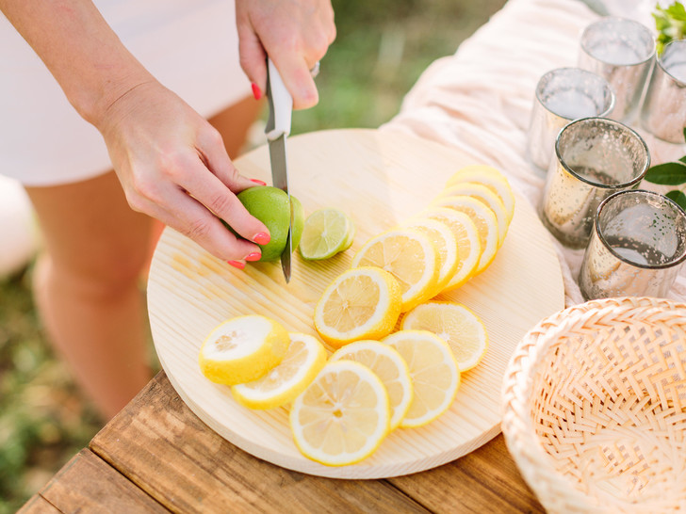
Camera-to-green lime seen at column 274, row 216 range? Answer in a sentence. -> It's roughly 62.9 cm from the lens.
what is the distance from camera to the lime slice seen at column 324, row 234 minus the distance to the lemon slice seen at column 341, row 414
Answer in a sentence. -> That's about 9.9 cm.
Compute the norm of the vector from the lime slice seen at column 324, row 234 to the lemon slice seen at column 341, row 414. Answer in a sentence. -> That's roughly 14.5 cm.
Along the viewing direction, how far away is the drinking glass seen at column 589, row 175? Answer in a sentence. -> That's 66.8 cm.
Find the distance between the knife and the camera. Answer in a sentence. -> The depth is 65.4 cm.
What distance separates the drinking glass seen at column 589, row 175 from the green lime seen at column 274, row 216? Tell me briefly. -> ~21.7 cm
